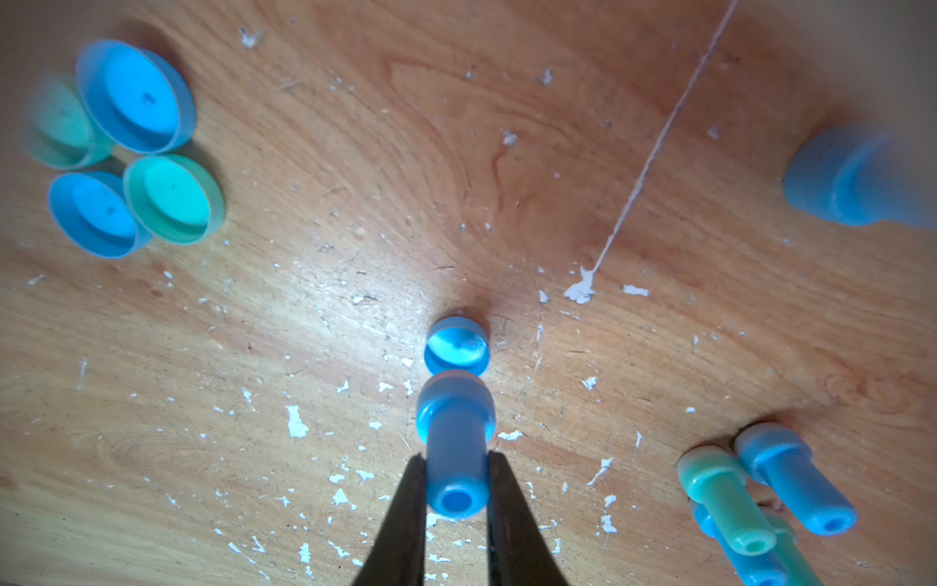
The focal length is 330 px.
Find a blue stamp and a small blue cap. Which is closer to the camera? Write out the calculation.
Blue stamp: pixel (455, 436), depth: about 9.1 cm
Small blue cap: pixel (458, 347), depth: about 12.6 cm
Compare the depths: 9.1 < 12.6
Closer to the camera: blue stamp
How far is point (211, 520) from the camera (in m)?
0.19
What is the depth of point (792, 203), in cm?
10.9
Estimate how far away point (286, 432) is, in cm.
15.8
